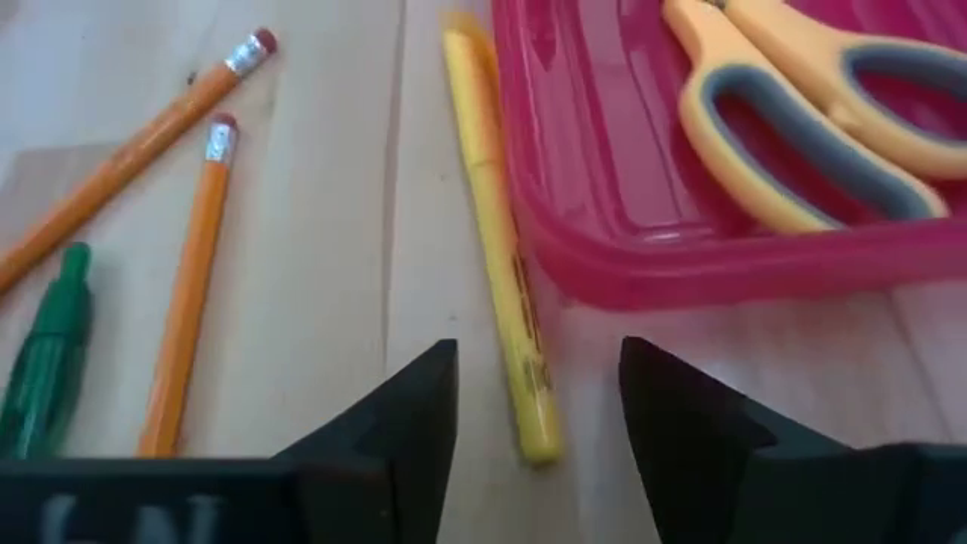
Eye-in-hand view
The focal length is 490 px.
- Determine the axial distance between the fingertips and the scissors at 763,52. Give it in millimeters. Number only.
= 58
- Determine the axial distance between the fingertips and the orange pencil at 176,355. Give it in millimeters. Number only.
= 13
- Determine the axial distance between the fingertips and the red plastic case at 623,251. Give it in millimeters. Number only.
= 9
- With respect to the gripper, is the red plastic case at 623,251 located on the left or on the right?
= right
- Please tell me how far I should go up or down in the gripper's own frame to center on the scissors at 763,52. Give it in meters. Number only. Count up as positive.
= 0.066
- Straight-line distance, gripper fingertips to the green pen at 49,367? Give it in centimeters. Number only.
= 12.0
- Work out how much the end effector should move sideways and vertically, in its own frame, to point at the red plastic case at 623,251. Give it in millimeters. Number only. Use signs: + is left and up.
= -21, 22
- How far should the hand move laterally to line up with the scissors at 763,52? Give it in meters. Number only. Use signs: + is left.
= -0.070
